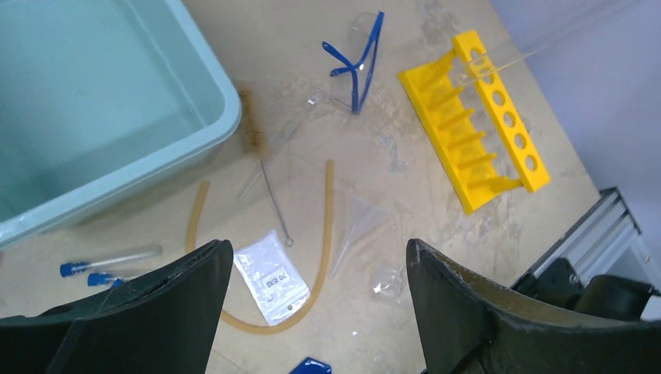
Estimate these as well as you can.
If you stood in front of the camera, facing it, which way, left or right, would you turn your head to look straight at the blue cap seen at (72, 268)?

right

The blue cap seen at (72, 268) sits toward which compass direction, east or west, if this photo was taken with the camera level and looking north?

west

